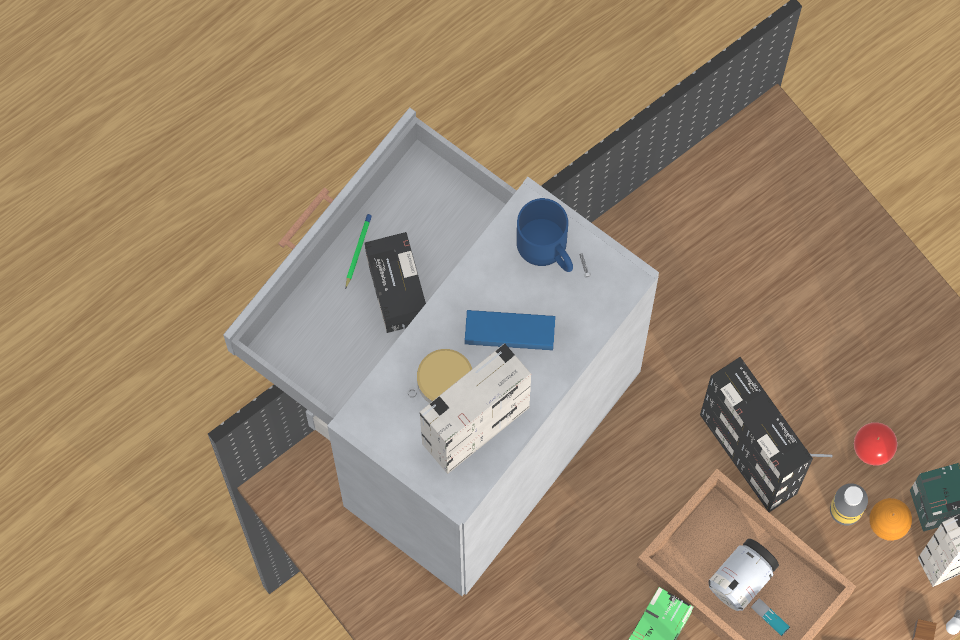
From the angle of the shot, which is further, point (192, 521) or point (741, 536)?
point (192, 521)

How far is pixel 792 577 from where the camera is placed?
5.271 meters

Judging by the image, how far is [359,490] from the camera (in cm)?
505.6

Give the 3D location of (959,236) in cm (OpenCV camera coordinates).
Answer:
(97.5, -17.0, 642.4)

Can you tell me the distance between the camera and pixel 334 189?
6.453 m

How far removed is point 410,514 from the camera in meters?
4.919

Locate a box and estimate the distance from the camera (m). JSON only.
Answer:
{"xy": [475, 408], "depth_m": 4.543}

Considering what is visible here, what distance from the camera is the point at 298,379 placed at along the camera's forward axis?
16.020 ft

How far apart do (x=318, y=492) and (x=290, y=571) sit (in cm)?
89.7

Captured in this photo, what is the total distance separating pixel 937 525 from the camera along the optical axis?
207.62 inches

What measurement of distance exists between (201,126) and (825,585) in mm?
1875

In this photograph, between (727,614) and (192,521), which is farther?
(192,521)

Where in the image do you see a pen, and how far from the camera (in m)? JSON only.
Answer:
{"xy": [358, 249], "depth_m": 4.930}

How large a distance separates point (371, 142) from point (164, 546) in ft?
3.064

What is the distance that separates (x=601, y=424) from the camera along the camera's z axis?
534.4 centimetres

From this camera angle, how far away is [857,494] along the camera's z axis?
5.196m

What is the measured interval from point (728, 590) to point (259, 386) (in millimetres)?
1466

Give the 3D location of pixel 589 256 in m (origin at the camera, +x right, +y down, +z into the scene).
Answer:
(0.167, -0.097, 4.820)

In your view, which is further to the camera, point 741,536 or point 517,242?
point 741,536
